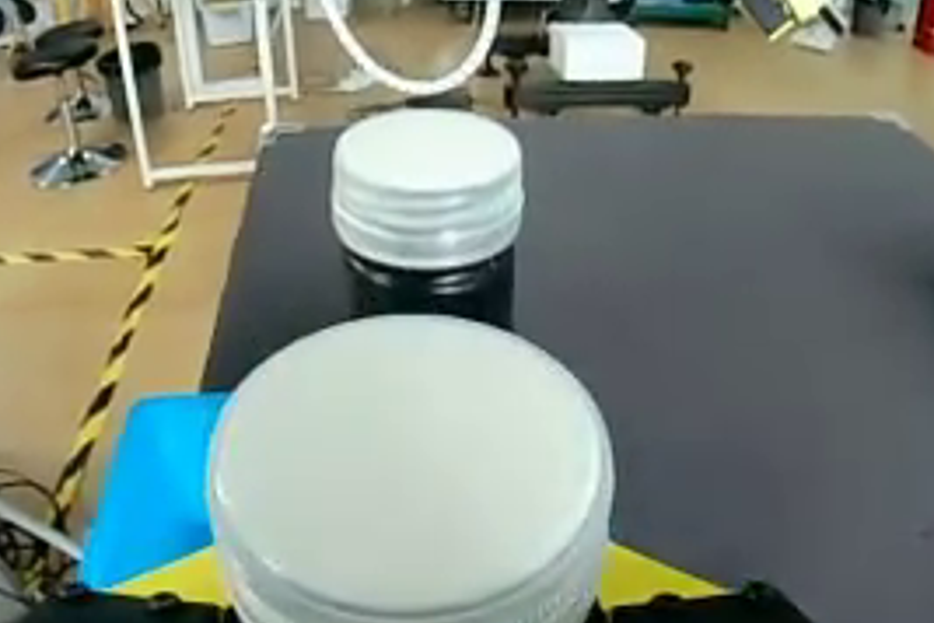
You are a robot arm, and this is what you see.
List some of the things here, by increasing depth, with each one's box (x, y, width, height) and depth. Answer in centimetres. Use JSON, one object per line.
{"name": "black stool", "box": [10, 21, 116, 168], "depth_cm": 208.7}
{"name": "white box", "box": [549, 21, 98, 63], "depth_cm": 242.2}

